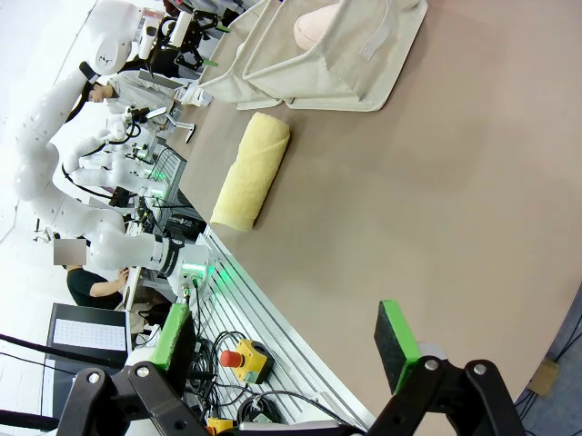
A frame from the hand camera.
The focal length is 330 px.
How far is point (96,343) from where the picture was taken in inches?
41.5 in.
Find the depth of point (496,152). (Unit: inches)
10.9 in.
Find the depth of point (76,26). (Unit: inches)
141.6 in.
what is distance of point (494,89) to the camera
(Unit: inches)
11.3 in.
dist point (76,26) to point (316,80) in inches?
212.1 in.
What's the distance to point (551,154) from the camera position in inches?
8.9 in.
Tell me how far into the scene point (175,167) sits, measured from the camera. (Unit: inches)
82.2 in.
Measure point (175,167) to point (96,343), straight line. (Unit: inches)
52.4 in.
